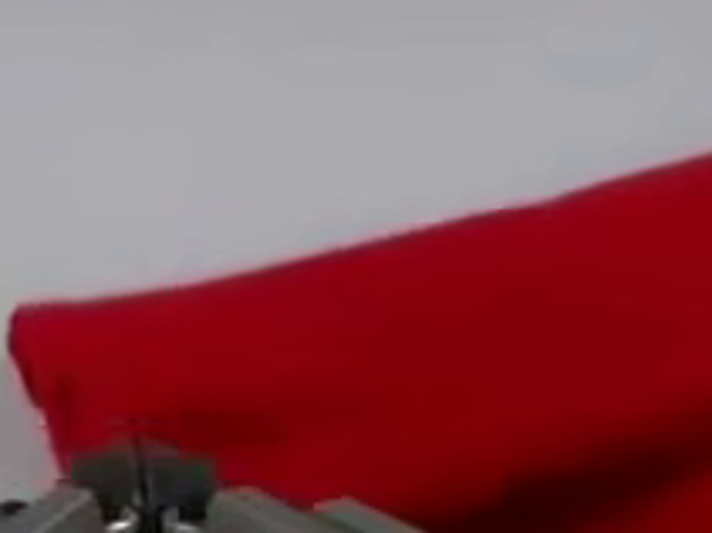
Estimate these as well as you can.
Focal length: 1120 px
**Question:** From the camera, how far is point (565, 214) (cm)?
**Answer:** 40.2

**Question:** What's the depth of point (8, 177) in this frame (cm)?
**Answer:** 38.6

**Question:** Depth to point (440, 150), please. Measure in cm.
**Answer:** 43.3

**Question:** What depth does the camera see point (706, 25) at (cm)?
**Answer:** 52.6

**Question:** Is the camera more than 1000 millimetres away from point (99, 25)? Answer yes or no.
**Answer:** no

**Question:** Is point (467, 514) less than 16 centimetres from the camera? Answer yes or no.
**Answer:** no

